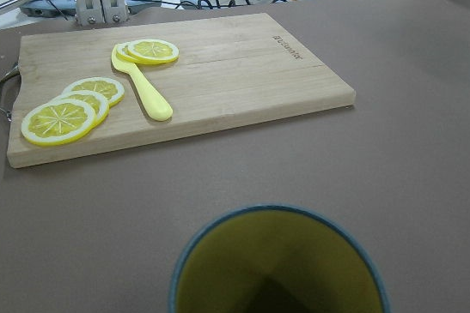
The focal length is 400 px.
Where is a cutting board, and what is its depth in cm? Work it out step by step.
Position in the image: (241, 72)
Edges: (15, 103), (309, 52)
Span in the image = √((309 − 15)² + (103 − 52)²) = 298 px
Actual span ≈ 32.2 cm
Depth = focal length × actual span / span in the image = 400 × 32.2 / 298 = 43.2 cm
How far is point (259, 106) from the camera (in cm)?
38.7
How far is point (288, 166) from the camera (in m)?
0.342
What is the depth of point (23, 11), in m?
0.851
